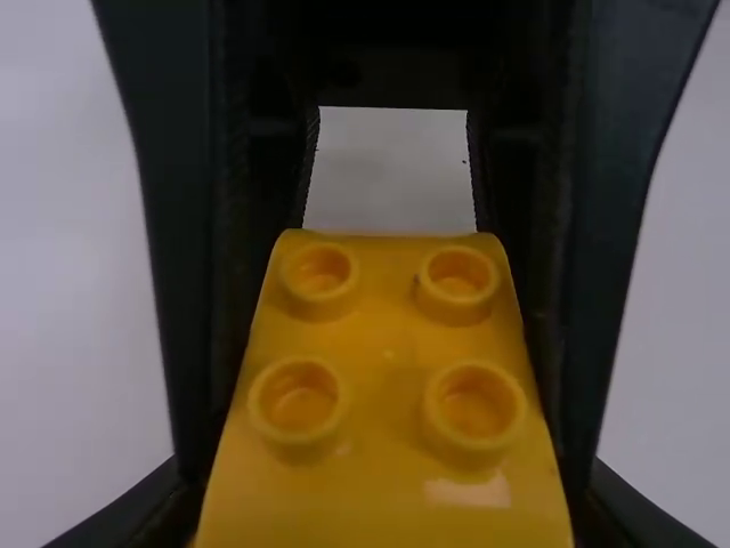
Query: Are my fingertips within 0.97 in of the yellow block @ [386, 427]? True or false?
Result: false
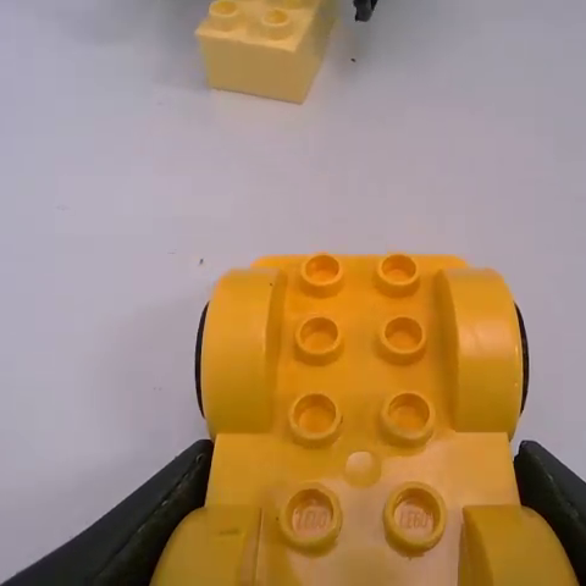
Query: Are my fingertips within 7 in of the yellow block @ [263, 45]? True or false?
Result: true
